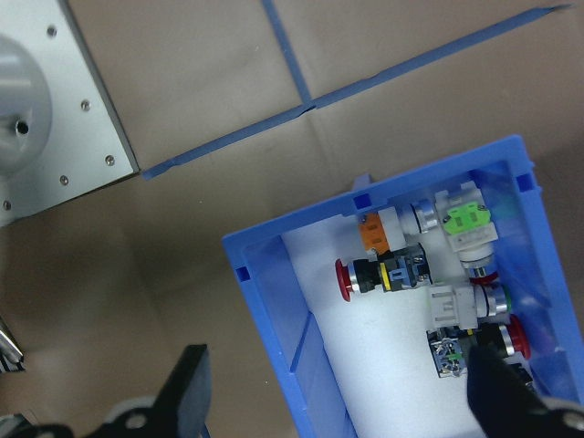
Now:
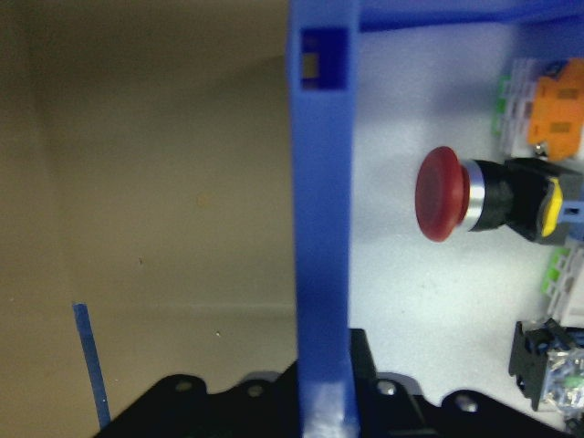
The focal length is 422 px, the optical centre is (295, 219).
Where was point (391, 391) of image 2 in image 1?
on the gripper
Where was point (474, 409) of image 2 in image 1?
on the gripper
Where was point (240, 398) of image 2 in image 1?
on the gripper
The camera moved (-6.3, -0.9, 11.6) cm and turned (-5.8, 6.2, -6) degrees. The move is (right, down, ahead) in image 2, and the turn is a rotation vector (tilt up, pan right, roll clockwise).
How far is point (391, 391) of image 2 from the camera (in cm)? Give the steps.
Same point in image 1: it moves with the camera, so can't triangulate
Depth by eye ≈ 10.9 cm
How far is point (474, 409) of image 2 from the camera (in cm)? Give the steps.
Same point in image 1: it moves with the camera, so can't triangulate
Depth by eye ≈ 10.1 cm
